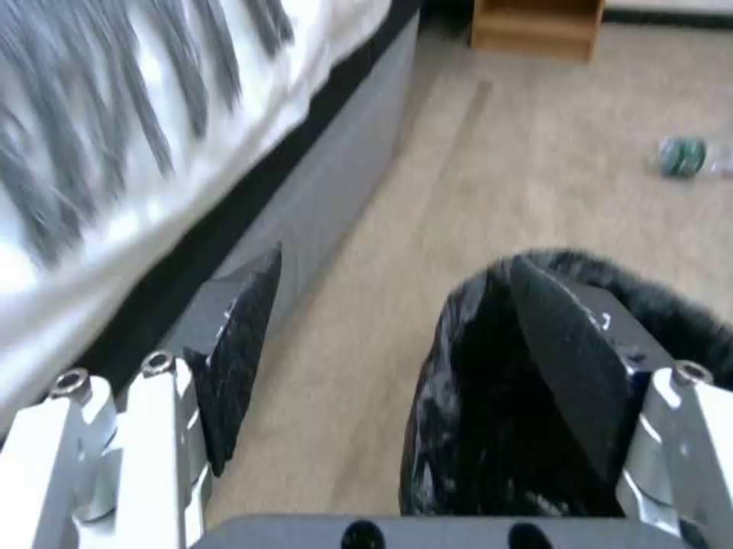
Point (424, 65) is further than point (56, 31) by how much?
104.7 cm.
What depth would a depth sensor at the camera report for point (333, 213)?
68.4 cm.
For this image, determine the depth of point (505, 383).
36.3 cm.
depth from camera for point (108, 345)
32.3 cm.
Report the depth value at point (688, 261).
69.1 cm.
